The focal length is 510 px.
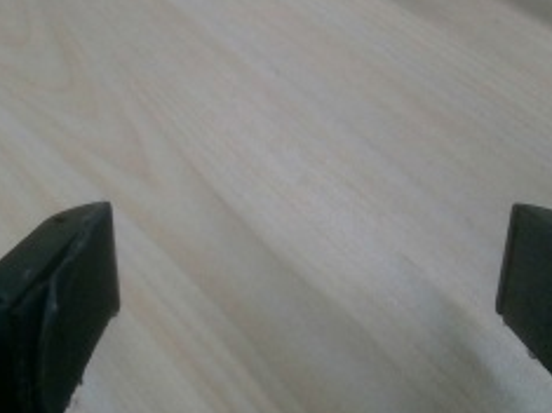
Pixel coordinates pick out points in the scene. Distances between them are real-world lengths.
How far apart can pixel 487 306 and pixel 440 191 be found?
3.2 cm

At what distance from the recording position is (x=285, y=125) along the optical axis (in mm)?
150

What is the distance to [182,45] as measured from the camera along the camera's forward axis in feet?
0.549

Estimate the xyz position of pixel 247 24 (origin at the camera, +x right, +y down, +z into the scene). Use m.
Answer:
(-0.010, -0.061, 0.168)

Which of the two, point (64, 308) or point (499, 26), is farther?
point (499, 26)

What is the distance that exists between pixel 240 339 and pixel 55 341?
6.2cm

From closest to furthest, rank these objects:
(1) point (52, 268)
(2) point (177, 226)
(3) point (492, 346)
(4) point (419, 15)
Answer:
(1) point (52, 268), (3) point (492, 346), (2) point (177, 226), (4) point (419, 15)

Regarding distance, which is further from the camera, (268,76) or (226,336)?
(268,76)

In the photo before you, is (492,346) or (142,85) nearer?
(492,346)

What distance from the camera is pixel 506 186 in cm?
13.6

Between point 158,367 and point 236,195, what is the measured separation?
0.162 feet

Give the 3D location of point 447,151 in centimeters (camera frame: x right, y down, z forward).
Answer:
(4.7, -1.5, 14.2)

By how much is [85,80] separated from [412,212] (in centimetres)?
11.2

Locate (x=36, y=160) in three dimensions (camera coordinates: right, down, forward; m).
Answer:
(-0.074, -0.014, 0.155)

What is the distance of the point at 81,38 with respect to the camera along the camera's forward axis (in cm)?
17.4

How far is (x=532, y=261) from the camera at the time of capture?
88 millimetres

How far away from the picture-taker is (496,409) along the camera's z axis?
0.115 meters

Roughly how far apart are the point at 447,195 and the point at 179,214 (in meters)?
0.073

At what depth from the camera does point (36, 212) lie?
5.81 inches

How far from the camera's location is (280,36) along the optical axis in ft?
0.539

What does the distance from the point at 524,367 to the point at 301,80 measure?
0.097 m

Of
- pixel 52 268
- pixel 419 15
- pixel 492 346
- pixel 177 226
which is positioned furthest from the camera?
pixel 419 15

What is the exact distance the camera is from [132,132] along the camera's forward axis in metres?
0.155
